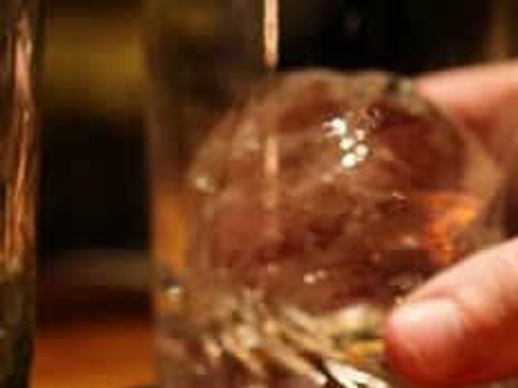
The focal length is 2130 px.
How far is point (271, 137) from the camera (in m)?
0.433
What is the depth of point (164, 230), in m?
0.450
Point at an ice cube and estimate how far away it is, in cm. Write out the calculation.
Pixel: (338, 190)
Edges: (188, 204), (501, 177)
Size in the image = √((501 − 188)² + (204 − 177)²) = 314 px
True size ≈ 6.3 cm
Depth = focal length × true size / size in the image = 2130 × 6.3 / 314 = 42.7 cm
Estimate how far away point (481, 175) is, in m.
0.436
